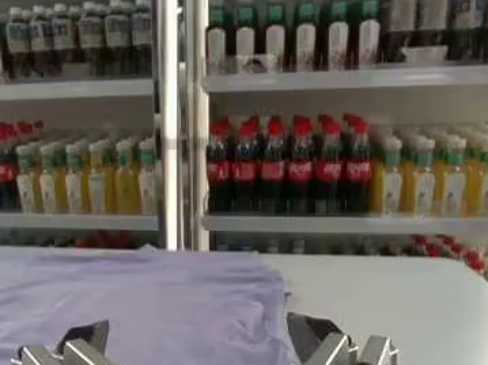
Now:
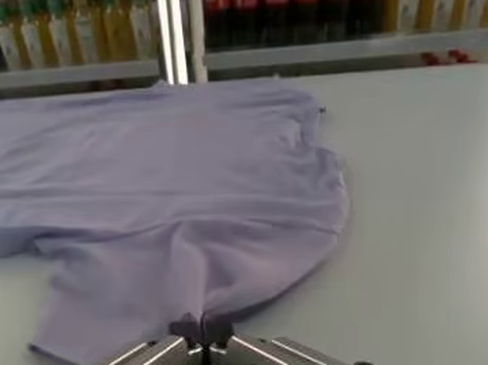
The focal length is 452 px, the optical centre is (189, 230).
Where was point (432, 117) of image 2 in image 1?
[395, 312]
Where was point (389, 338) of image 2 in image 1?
out of view
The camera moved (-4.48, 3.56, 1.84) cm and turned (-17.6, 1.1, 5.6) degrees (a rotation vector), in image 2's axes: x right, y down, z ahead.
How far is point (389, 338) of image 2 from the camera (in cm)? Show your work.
In image 1: out of view, so can't triangulate
Estimated depth ~ 24.4 cm
